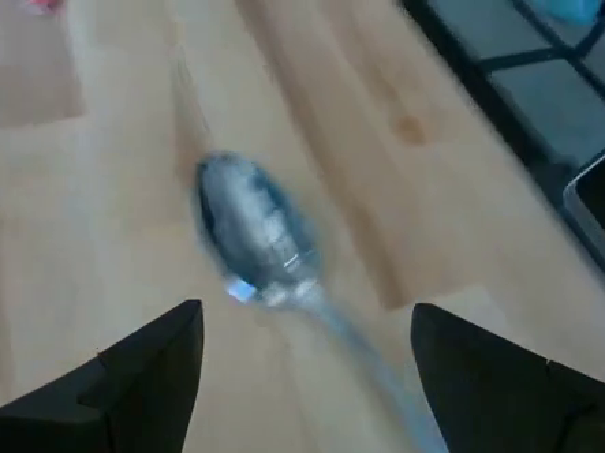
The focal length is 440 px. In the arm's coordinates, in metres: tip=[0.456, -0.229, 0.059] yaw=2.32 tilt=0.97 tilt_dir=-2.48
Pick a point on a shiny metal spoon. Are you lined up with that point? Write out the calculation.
Shiny metal spoon: at (256, 231)
Spot straight below the gripper: (292, 383)
Gap right in the picture ≈ -0.015 m
Gap up in the picture ≈ 0.050 m
Picture right, in the arm's axes = (cos(yaw), sin(yaw)) = (cos(2.32), sin(2.32)) = (-0.681, 0.732)
Picture up, in the arm's axes = (-sin(yaw), cos(yaw)) = (-0.732, -0.681)
Move = gap right · picture right + gap up · picture up = -0.015 · (-0.681, 0.732) + 0.050 · (-0.732, -0.681) = (-0.026, -0.045) m
Target = tip + move = (0.456, -0.229) + (-0.026, -0.045) = (0.430, -0.274) m
Length of the move = √((-0.026)² + (-0.045)²) = 0.052 m
Lined up (within 0.02 m)? 0.052 ≥ 0.02, so no
